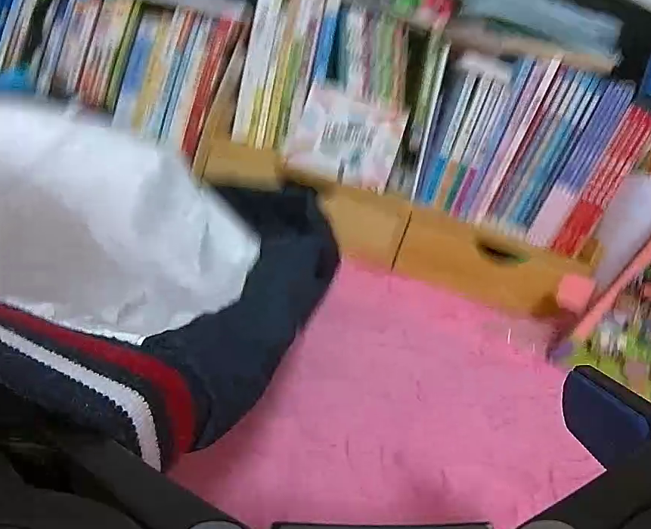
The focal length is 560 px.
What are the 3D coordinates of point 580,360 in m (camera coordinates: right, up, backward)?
(0.249, -0.097, -0.516)

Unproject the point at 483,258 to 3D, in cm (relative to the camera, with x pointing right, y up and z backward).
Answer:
(18.2, 0.6, -64.1)

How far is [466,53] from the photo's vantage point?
24.79 inches

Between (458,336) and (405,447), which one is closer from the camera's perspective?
(405,447)

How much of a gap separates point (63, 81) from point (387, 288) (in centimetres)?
47.5

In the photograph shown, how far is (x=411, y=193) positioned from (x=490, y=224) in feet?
0.346

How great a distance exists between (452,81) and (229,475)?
0.539 metres

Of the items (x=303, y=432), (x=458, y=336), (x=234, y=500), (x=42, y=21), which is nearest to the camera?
(x=234, y=500)

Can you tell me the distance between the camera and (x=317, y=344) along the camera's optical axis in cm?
42.6

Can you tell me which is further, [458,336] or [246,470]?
[458,336]

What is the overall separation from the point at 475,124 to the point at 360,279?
0.229 metres

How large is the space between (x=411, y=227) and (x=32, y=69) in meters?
0.513

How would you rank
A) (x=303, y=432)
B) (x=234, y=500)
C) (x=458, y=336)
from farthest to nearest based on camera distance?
(x=458, y=336), (x=303, y=432), (x=234, y=500)

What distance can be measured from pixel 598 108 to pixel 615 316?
0.934 ft

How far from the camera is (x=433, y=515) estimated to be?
0.880 feet

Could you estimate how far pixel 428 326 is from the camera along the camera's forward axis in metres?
0.532

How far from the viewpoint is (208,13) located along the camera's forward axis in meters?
0.621

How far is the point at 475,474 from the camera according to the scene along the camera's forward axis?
31.4 centimetres

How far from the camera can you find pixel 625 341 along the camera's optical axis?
1.613 ft

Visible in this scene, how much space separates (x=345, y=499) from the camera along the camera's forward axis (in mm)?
264

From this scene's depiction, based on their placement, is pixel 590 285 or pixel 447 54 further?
pixel 447 54

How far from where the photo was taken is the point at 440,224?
639mm

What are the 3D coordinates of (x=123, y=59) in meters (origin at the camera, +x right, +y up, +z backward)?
(-0.257, 0.251, -0.646)
